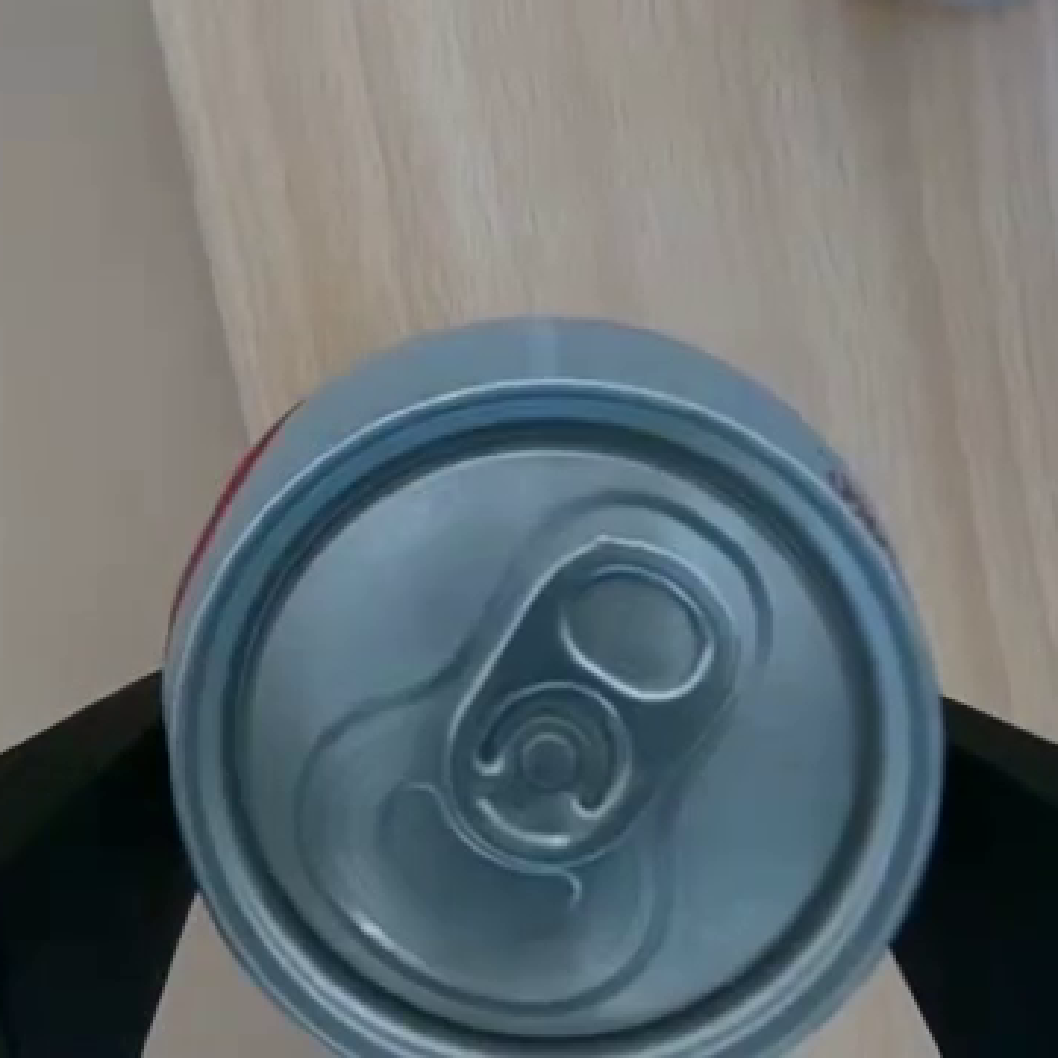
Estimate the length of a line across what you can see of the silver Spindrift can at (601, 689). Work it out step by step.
True size ≈ 5.6 cm
Endpoints: (166, 689), (936, 689)
Size in pixels = 936 − 166 = 770 px
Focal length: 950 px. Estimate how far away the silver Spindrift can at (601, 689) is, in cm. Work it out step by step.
Depth = focal length × true size ÷ size in pixels = 950 × 5.6 ÷ 770 = 6.9 cm
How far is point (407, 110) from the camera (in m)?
0.177
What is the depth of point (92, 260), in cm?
22.3
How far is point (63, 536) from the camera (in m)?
0.219
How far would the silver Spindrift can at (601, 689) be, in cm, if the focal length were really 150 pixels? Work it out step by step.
Depth = focal length × true size ÷ size in pixels = 150 × 5.6 ÷ 770 = 1.1 cm
